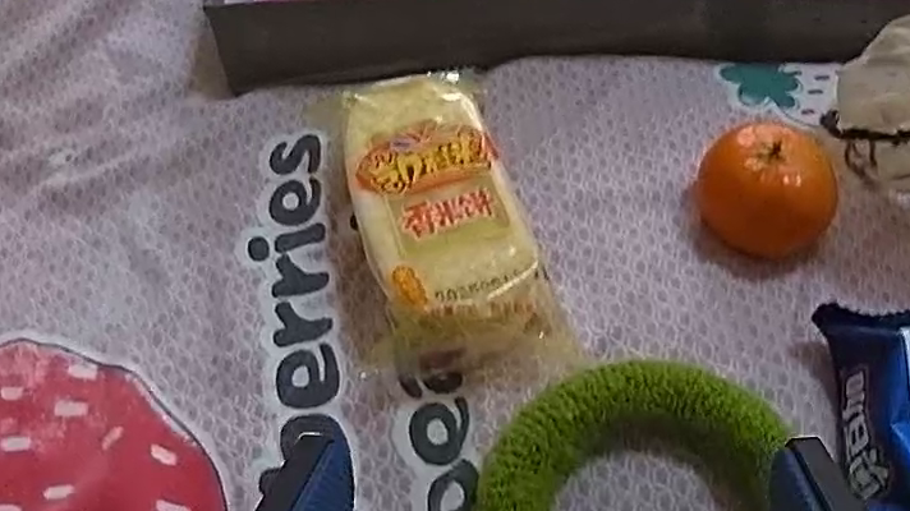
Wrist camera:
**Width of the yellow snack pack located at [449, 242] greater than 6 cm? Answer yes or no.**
no

